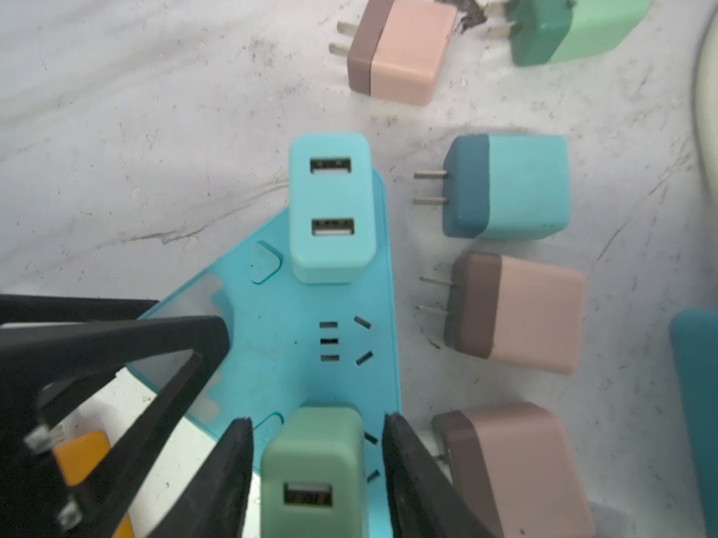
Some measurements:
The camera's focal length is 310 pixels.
### Suppose a caption reads 'the mint charger at x=576, y=25 appears on the right side of the green plug'. Is the caption in error?
No.

### If the gripper ignored the item closer to the image's top edge, which of the turquoise power strip or the pink charger at x=398, y=51 would it pick?
The turquoise power strip.

### If this photo were mirrored horizontally, on which side of the gripper would the pink charger at x=398, y=51 appear, left or right?
Left.

### If the picture were flipped upside down, would the pink charger at x=398, y=51 be below the turquoise power strip?
Yes.

### Does `assert z(the green plug) >= z(the pink charger at x=398, y=51)` pass, with z the distance along the camera's optical axis?
No.

### Suppose a toss meant for the turquoise power strip hit the pink charger at x=398, y=51 instead. Did it go wide to the left or right of the target, as seen by the camera?
Right.

